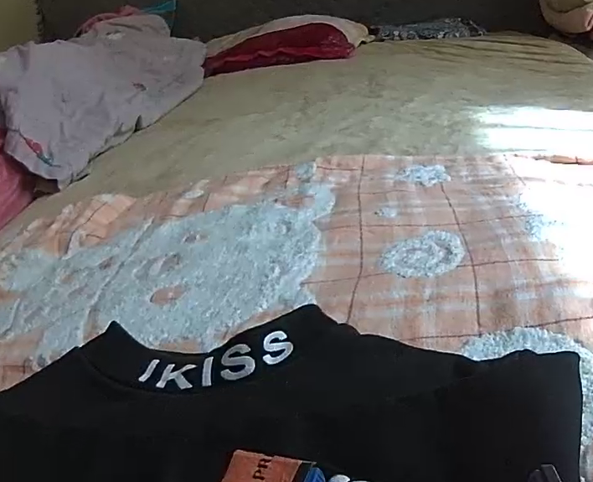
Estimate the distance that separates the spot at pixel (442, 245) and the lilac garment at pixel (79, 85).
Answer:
I get 87.7 centimeters.
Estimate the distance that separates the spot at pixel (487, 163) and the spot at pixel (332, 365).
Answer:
I get 35.7 centimeters.
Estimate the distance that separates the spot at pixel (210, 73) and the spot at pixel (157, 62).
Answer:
I get 16.9 centimeters.
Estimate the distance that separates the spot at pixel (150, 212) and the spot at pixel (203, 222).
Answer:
I get 10.2 centimeters.
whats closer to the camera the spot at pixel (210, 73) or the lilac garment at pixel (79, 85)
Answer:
The lilac garment at pixel (79, 85) is closest.
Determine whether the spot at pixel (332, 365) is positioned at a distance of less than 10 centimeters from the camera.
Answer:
no
